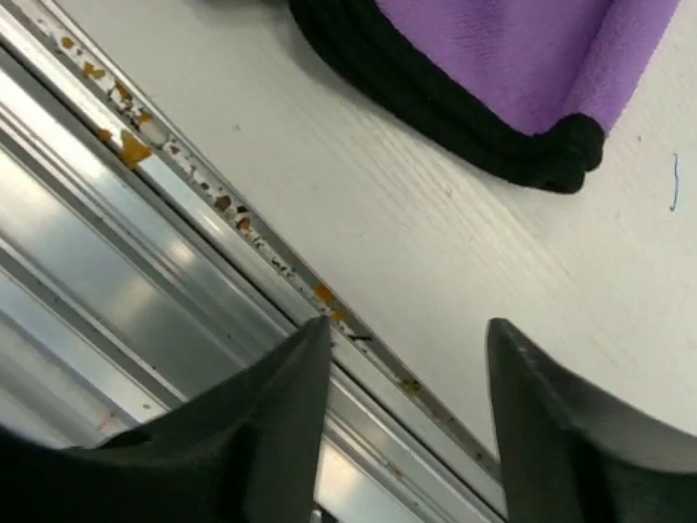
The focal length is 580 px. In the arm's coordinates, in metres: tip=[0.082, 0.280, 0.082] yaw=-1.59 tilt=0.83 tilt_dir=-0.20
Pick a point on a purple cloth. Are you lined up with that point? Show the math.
Purple cloth: pixel (541, 2)
Going straight down, the gripper lands at: (372, 296)
Gap right in the image ~ 0.060 m
Gap up in the image ~ 0.108 m
Image right, in the arm's axes = (cos(yaw), sin(yaw)) = (cos(-1.59), sin(-1.59)) = (-0.019, -1.000)
Image up, in the arm's axes = (-sin(yaw), cos(yaw)) = (1.000, -0.019)
Move = gap right * image right + gap up * image up = 0.060 * (-0.019, -1.000) + 0.108 * (1.000, -0.019) = (0.107, -0.062) m
Goal = tip + move = (0.082, 0.280) + (0.107, -0.062) = (0.189, 0.218) m
Distance to move = sqrt(0.107**2 + (-0.062)**2) = 0.124 m
Lined up (within 0.02 m)? 0.124 >= 0.02, so no
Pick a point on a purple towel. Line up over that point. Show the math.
Purple towel: pixel (501, 24)
Going straight down, the gripper lands at: (372, 296)
Gap right in the image ~ 0.045 m
Gap up in the image ~ 0.100 m
Image right, in the arm's axes = (cos(yaw), sin(yaw)) = (cos(-1.59), sin(-1.59)) = (-0.019, -1.000)
Image up, in the arm's axes = (-sin(yaw), cos(yaw)) = (1.000, -0.019)
Move = gap right * image right + gap up * image up = 0.045 * (-0.019, -1.000) + 0.100 * (1.000, -0.019) = (0.099, -0.047) m
Goal = tip + move = (0.082, 0.280) + (0.099, -0.047) = (0.181, 0.233) m
Distance to move = sqrt(0.099**2 + (-0.047)**2) = 0.110 m
Already lined up (within 0.02 m)? 0.110 >= 0.02, so no
